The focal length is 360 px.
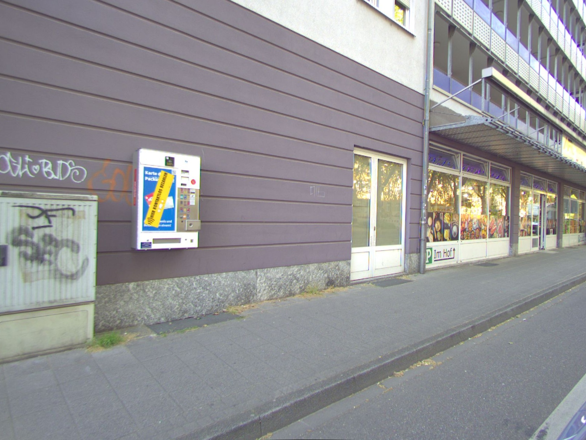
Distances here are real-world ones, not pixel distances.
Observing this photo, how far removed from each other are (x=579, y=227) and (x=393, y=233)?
17474 millimetres

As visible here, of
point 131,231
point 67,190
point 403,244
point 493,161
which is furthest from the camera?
point 493,161

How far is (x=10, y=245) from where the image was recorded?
3119 millimetres

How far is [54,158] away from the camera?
3.60 meters

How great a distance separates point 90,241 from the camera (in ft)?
11.6

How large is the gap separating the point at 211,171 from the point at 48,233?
75.6 inches

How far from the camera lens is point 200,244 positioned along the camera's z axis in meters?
4.59

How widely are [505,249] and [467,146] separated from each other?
14.5 ft

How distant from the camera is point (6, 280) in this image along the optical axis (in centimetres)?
312

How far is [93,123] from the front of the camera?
3.81 metres

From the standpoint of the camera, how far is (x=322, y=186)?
597 cm

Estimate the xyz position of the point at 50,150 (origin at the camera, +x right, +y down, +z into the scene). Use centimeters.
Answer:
(-231, -64, 358)

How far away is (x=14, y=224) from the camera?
3152mm

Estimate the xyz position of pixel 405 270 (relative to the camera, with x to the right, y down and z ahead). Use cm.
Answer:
(245, 106, 779)

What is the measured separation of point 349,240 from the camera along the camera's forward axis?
6447 mm

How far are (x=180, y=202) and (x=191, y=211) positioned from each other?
0.16m

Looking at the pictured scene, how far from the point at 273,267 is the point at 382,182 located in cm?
319

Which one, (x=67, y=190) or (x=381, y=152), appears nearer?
(x=67, y=190)

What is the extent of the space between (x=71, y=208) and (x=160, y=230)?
2.80ft

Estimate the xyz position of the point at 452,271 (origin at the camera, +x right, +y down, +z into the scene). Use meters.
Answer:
(3.69, 1.15, 8.22)

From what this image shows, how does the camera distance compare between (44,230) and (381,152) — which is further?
(381,152)

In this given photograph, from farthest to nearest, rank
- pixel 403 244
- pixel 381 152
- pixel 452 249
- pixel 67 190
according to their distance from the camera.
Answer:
pixel 452 249, pixel 403 244, pixel 381 152, pixel 67 190

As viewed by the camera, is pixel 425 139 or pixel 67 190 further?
pixel 425 139
